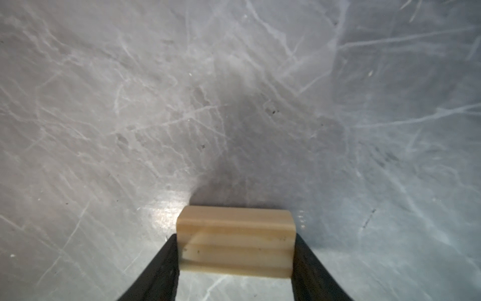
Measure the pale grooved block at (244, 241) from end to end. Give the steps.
True span ≈ 5.8 cm
Endpoints: (177, 237), (294, 244)
Span in the image = √((294 − 177)² + (244 − 237)²) = 117 px
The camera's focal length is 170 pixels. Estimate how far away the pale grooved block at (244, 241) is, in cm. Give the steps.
Distance = focal length × true span ÷ span in the image = 170 × 5.8 ÷ 117 = 8.4 cm
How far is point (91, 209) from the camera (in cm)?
10.5
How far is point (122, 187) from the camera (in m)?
0.101
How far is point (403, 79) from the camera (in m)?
0.086
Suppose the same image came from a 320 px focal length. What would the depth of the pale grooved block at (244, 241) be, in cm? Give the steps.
Distance = focal length × true span ÷ span in the image = 320 × 5.8 ÷ 117 = 15.9 cm
